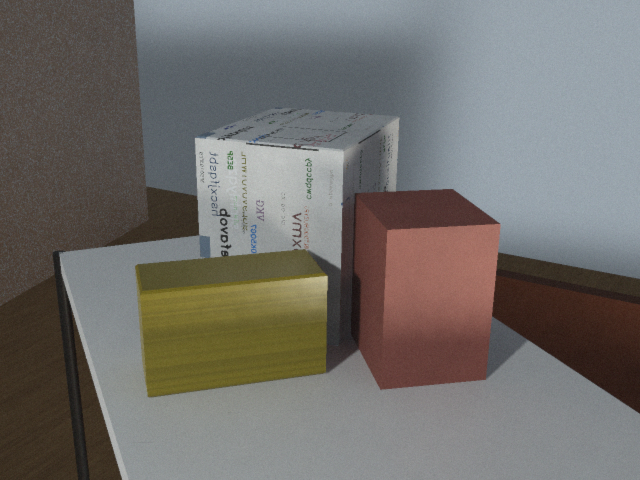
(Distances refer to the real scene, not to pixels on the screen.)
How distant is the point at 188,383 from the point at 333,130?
14.4cm

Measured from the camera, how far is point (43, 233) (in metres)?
4.450

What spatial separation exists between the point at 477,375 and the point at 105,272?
0.781ft

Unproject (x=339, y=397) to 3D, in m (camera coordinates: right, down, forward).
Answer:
(0.008, 0.068, 0.324)

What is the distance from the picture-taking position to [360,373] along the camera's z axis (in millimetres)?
344

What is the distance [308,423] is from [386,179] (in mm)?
157

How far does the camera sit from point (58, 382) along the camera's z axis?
337.9 centimetres

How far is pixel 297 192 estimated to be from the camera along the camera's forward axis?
350 mm

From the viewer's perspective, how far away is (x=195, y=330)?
316mm

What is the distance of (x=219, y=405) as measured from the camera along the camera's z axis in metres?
0.317

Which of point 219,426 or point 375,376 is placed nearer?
point 219,426

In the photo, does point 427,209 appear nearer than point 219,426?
No

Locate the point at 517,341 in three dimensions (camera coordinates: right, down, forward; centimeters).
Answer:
(9.9, 5.1, 37.6)

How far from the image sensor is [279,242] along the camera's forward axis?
0.362 meters

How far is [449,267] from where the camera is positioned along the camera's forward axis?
317mm

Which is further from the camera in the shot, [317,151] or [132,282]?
[132,282]

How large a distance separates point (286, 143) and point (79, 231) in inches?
185.32
